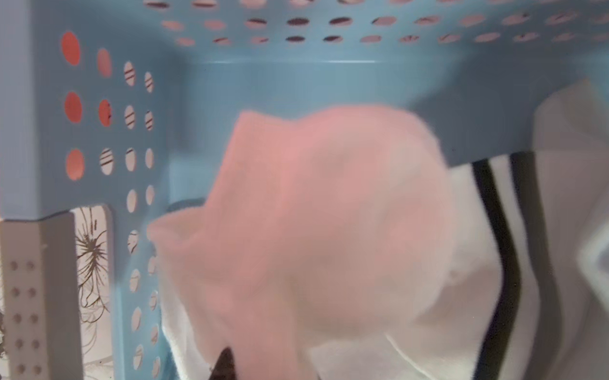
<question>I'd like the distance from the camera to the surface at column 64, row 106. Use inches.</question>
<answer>3.3 inches</answer>
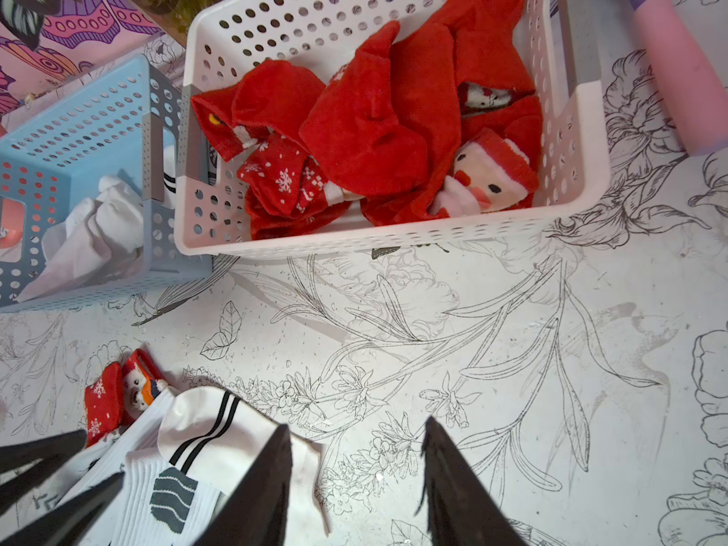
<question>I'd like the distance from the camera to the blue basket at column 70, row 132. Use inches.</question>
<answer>14.6 inches</answer>
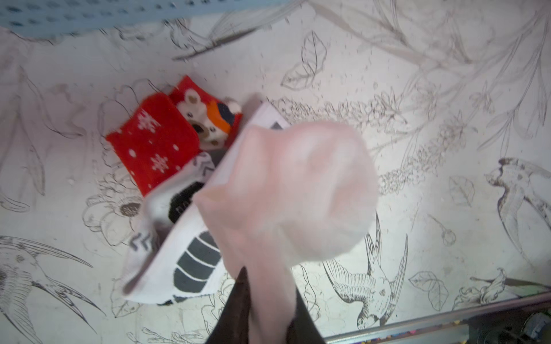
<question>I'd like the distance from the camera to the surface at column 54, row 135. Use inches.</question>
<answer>7.8 inches</answer>
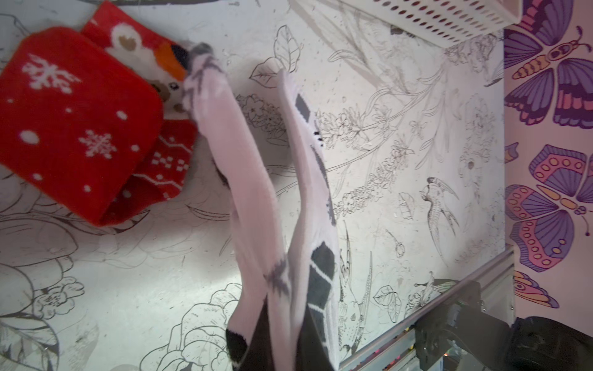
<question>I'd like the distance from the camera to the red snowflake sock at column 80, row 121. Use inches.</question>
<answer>4.5 inches</answer>
